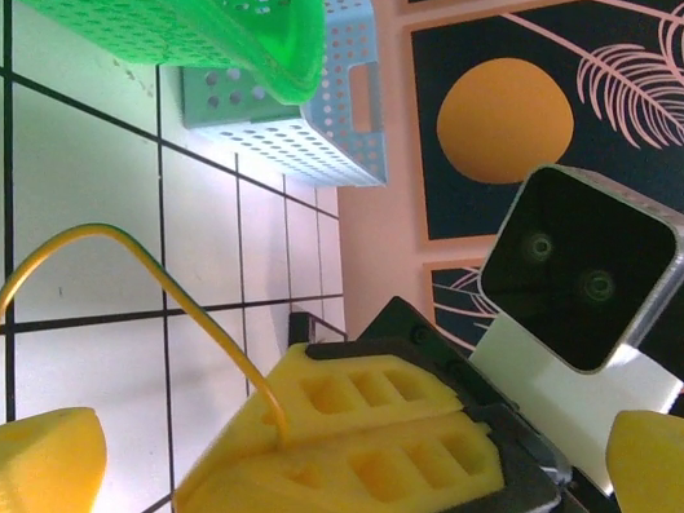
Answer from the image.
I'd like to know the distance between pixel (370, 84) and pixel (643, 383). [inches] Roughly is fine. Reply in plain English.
I get 20 inches.
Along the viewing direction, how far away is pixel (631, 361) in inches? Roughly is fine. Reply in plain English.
5 inches or so.
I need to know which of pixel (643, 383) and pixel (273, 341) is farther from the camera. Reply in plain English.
Pixel (273, 341), I'd say.
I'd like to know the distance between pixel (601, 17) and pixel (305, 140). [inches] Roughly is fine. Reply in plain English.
Somewhere around 22 inches.
